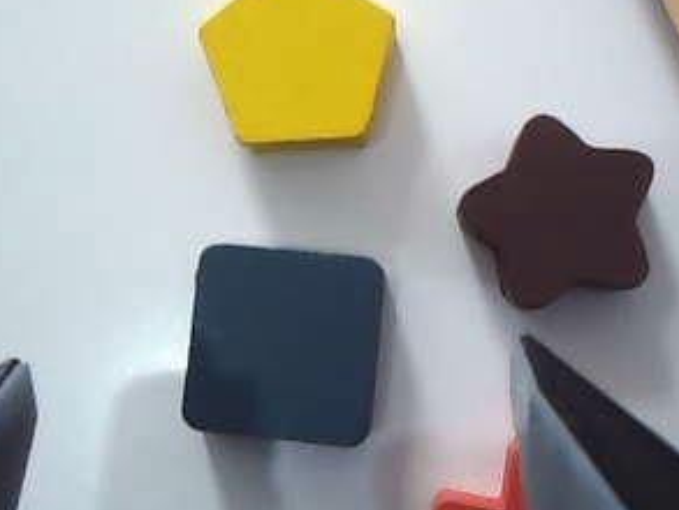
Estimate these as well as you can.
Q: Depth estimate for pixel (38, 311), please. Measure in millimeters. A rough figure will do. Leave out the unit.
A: 205
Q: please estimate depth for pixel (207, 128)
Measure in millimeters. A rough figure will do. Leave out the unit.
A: 204
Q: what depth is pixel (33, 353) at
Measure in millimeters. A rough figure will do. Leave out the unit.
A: 204
